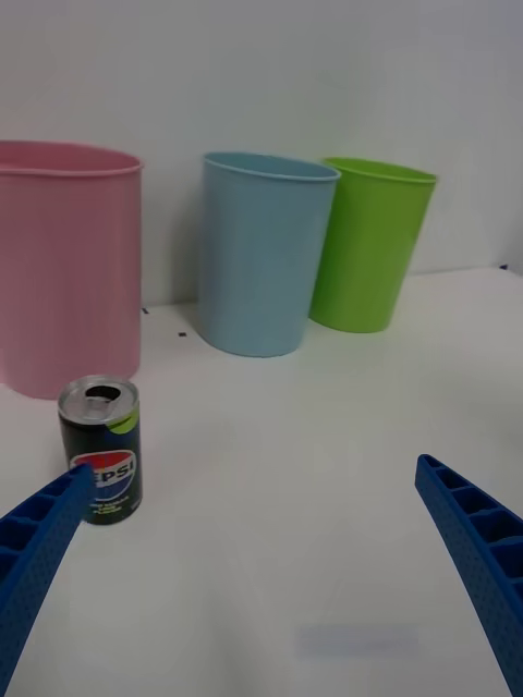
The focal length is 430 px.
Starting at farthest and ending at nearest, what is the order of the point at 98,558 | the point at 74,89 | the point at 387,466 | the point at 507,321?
the point at 507,321 > the point at 74,89 > the point at 387,466 > the point at 98,558

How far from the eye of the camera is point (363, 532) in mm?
333

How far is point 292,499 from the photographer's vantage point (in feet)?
1.16

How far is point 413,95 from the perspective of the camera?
0.66 m

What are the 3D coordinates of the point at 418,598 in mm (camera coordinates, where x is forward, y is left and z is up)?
(292, -110, -171)

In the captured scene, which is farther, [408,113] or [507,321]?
[507,321]

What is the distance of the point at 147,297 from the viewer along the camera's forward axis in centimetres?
63.3

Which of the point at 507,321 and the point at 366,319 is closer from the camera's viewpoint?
the point at 366,319

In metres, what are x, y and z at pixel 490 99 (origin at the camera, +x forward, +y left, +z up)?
(0.739, -0.403, 0.438)

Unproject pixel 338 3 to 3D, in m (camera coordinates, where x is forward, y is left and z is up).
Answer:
(0.546, -0.101, 0.448)

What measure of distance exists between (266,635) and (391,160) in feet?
2.29

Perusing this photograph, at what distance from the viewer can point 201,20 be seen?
1.594ft

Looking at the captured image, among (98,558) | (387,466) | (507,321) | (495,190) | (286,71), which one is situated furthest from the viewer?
(495,190)

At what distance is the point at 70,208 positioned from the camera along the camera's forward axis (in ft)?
1.12

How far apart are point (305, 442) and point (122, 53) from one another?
0.47m

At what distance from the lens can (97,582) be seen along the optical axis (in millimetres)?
278

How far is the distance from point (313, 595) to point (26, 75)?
1.808 feet

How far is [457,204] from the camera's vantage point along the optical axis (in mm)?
836

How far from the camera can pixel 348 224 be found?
22.38 inches

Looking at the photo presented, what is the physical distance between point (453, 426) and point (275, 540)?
254mm

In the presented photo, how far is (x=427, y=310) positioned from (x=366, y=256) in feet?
0.76

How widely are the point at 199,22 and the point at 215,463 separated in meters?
0.49
